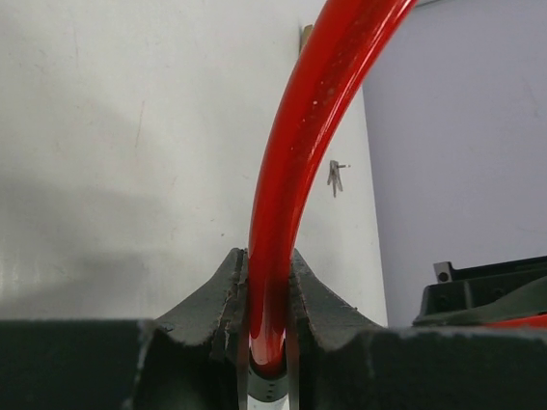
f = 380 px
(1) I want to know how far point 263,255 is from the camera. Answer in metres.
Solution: Estimated at 0.098 m.
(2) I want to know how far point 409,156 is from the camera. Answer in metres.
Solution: Estimated at 0.739 m.
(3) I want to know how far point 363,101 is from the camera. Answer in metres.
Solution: Estimated at 0.738 m.
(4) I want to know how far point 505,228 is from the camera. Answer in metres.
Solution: Estimated at 0.660 m.
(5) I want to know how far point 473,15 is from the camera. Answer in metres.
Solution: Estimated at 0.720 m.
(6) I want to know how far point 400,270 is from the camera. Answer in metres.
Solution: Estimated at 0.723 m.
